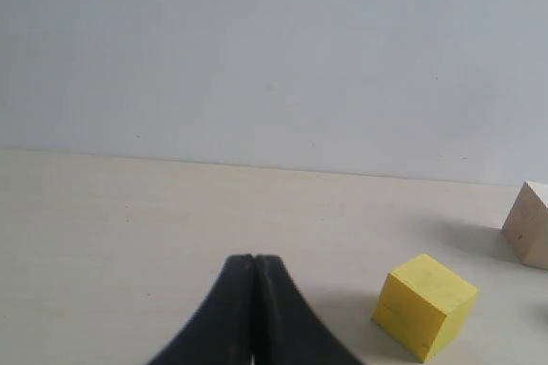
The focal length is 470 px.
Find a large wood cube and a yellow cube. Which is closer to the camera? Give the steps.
Large wood cube: at (536, 224), depth ≈ 56.5 cm
Yellow cube: at (424, 306), depth ≈ 40.6 cm
Compare the depths: 40.6 < 56.5
Answer: yellow cube
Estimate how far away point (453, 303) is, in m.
0.41
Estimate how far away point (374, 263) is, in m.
0.53
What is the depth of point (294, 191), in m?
0.65
